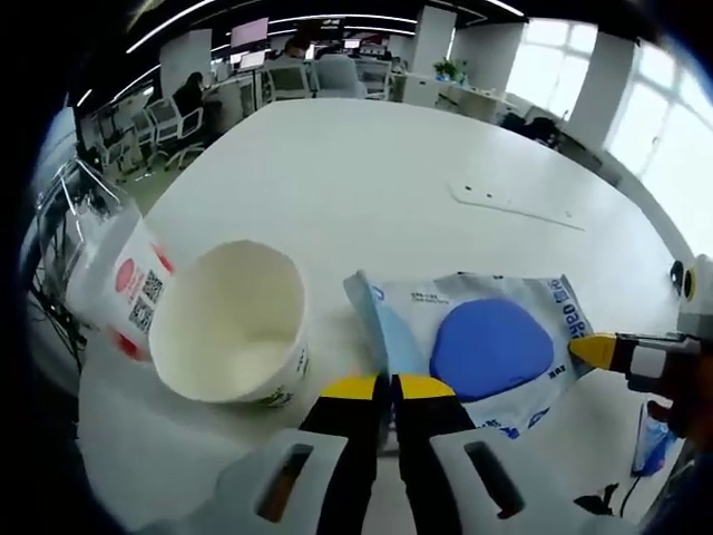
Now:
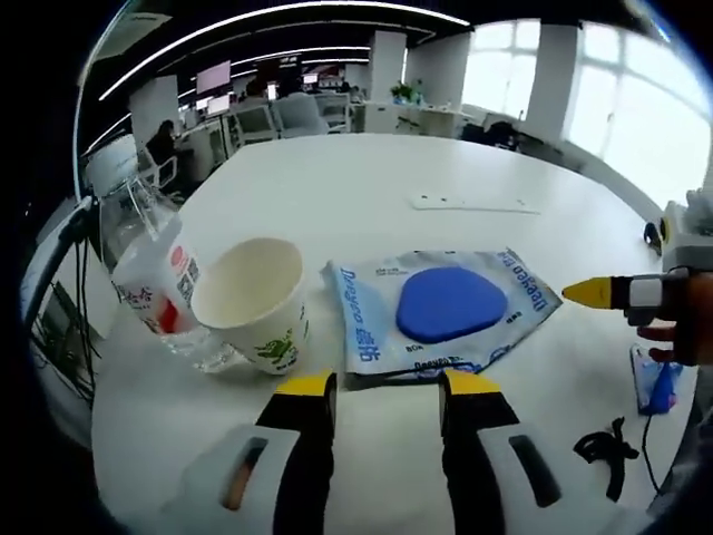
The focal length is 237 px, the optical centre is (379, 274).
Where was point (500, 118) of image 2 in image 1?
[544, 114]
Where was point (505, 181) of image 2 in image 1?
[551, 184]
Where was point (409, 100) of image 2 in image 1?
[452, 79]
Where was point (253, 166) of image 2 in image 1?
[276, 124]
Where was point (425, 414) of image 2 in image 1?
hidden
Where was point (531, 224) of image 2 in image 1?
[576, 242]
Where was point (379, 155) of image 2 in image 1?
[419, 129]
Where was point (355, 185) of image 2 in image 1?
[390, 160]
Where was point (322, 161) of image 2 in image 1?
[354, 126]
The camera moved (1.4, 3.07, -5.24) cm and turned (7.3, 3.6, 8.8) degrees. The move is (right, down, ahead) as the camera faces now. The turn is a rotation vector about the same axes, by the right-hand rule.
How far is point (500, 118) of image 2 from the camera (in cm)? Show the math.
Match in image 1: (544, 114)
Lens distortion: too large to triangulate
Depth ≈ 209.6 cm
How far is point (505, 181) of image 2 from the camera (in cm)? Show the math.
Match in image 1: (551, 184)
Lens distortion: too large to triangulate
Depth ≈ 51.2 cm
